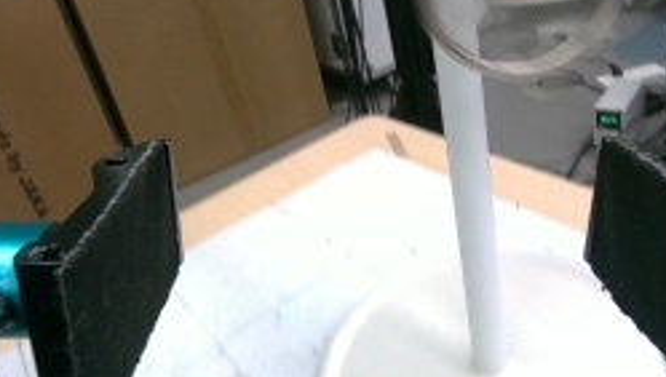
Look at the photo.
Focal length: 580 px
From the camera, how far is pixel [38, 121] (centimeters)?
Around 179.4 cm.
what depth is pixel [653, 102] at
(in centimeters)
It's roughly 174.2 cm from the lens.
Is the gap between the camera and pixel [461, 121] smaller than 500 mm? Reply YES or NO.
YES
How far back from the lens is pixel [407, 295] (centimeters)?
It's about 41.7 cm away.
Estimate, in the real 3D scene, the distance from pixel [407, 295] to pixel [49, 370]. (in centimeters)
They're about 36.4 cm apart.
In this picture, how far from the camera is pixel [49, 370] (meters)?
About 0.068 m from the camera.
